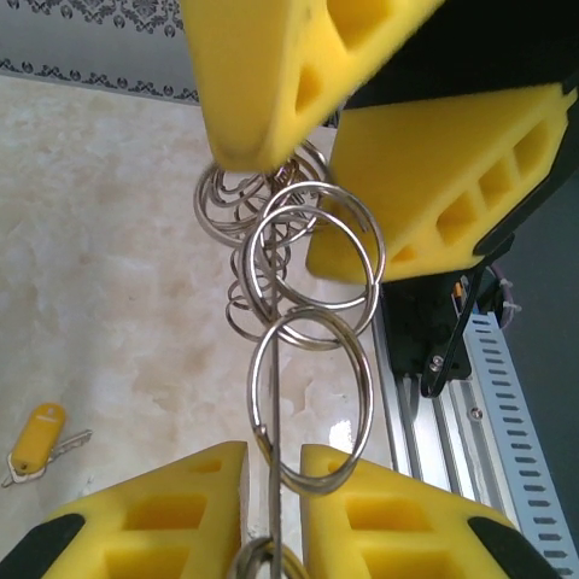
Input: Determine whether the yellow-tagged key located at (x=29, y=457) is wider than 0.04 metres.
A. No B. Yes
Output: A
